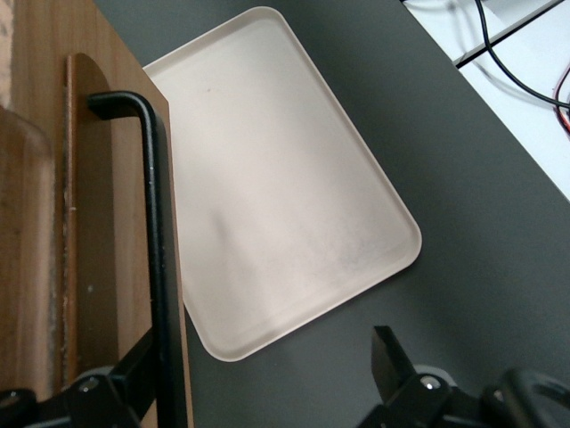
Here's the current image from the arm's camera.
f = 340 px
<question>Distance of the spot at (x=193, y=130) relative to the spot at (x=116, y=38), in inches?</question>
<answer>9.4 inches</answer>
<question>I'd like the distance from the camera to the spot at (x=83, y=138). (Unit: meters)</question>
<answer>0.147 meters</answer>
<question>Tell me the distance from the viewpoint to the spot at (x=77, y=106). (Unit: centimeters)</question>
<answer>14.8 centimeters</answer>
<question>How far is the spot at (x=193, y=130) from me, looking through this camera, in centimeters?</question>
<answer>43.5 centimeters</answer>
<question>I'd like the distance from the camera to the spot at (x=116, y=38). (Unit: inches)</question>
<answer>7.7 inches</answer>
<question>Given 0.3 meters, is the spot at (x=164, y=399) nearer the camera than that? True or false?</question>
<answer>true</answer>
